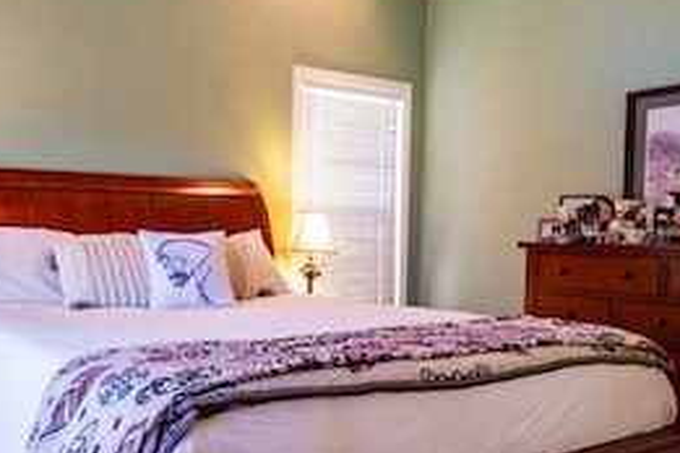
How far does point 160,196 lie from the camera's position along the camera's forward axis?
414 centimetres

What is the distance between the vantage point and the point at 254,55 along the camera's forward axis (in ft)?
15.3

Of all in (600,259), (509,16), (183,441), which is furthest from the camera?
(509,16)

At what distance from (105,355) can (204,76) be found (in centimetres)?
279

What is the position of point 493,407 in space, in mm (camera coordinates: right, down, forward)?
(380, 471, 2077)

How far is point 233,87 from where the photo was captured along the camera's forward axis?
4.58 m

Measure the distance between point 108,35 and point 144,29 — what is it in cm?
22

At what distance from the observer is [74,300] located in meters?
3.16

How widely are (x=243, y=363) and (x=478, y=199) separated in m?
3.72

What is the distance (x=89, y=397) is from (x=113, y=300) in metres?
1.57

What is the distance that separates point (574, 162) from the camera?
15.9 ft

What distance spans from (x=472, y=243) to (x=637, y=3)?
1614 mm

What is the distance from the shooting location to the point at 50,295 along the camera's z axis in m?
3.20

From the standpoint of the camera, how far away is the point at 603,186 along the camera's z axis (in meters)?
4.73

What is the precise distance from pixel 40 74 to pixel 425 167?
2.76 m

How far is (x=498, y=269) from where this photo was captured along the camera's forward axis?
17.1 feet

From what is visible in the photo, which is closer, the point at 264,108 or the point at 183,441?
the point at 183,441

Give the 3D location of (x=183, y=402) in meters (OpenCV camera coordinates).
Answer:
(-0.32, 0.35, 1.52)

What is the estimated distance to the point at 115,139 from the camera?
407cm

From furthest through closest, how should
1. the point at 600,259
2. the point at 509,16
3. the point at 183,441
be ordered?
the point at 509,16
the point at 600,259
the point at 183,441

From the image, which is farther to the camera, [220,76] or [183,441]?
[220,76]

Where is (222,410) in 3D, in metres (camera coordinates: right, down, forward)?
(-0.24, 0.37, 1.55)
